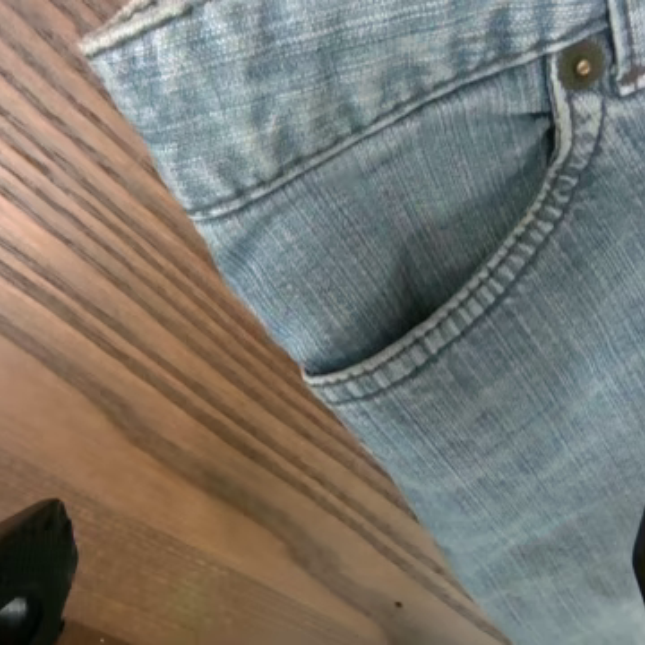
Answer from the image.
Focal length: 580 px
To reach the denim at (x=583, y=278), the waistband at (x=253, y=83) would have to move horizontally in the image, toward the right.
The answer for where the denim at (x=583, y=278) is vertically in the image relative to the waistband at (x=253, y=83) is down.
